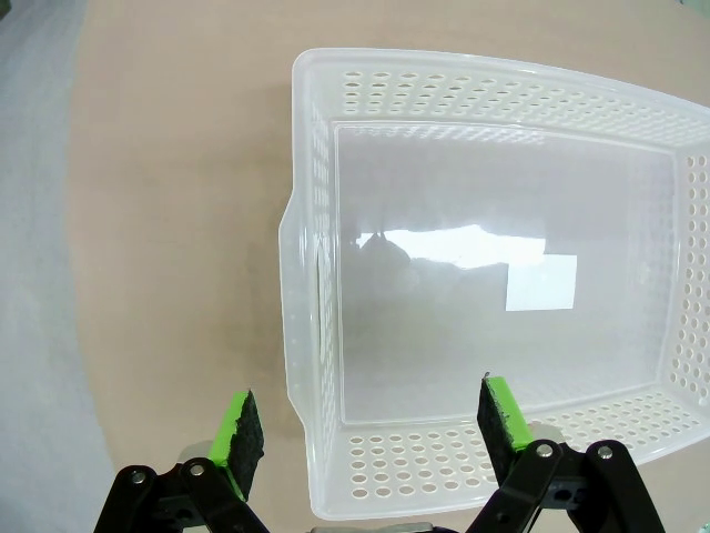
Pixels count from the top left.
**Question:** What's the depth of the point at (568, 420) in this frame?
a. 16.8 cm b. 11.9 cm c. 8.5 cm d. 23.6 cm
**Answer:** d.

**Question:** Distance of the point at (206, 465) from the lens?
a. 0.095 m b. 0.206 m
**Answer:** a.

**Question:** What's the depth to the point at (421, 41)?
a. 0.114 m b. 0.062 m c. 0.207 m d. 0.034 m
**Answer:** c.

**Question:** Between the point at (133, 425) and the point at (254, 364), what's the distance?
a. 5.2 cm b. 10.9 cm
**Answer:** b.

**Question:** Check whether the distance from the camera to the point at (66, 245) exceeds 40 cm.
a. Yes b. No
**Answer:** b.

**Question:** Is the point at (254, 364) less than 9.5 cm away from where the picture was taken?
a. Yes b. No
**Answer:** b.

